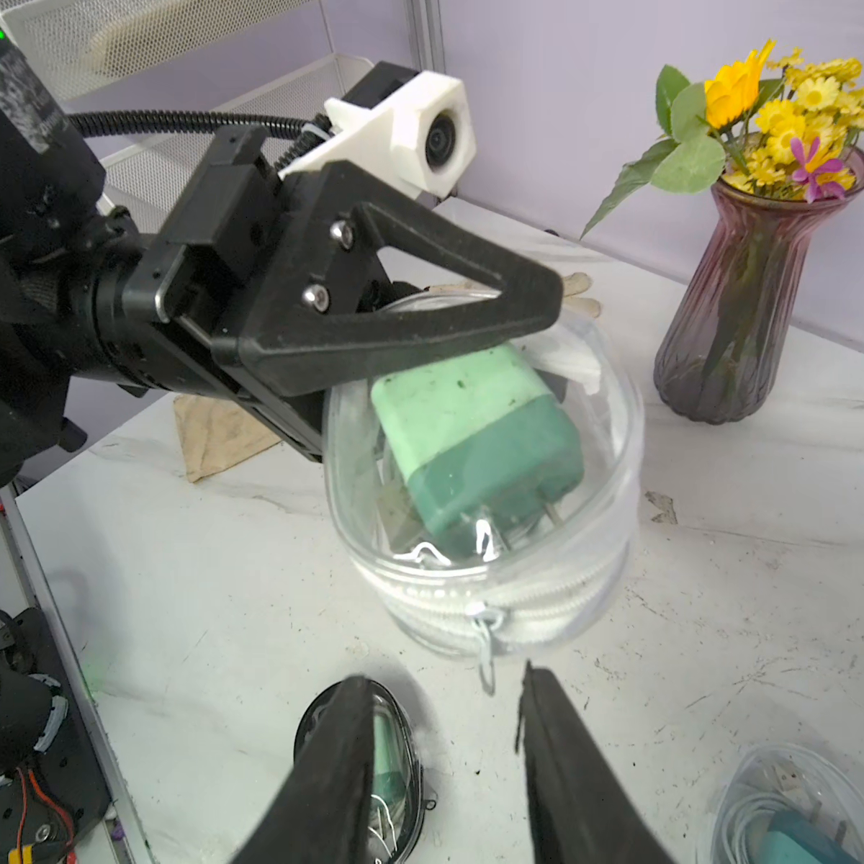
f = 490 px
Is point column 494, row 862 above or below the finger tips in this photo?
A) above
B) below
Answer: B
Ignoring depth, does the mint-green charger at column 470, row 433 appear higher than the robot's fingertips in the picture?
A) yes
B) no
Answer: A
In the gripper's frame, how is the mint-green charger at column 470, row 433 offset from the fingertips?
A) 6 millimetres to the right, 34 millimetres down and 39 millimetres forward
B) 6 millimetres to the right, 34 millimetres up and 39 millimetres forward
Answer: B
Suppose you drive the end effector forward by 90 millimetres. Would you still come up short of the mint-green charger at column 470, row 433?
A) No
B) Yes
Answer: A
